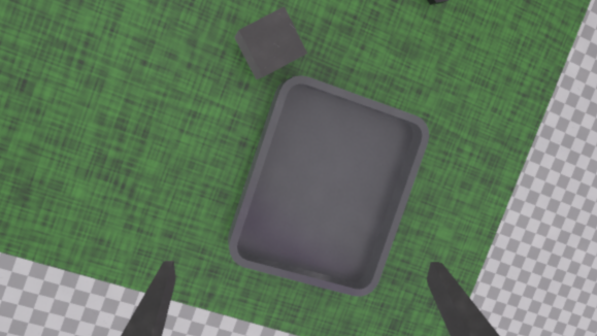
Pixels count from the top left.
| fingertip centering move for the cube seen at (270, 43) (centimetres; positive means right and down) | -0.6, -0.6 |
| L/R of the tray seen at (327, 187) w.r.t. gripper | right |
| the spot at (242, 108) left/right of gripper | left |
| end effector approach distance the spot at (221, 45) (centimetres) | 25.2 |
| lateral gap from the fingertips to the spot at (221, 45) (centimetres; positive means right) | -4.6 |
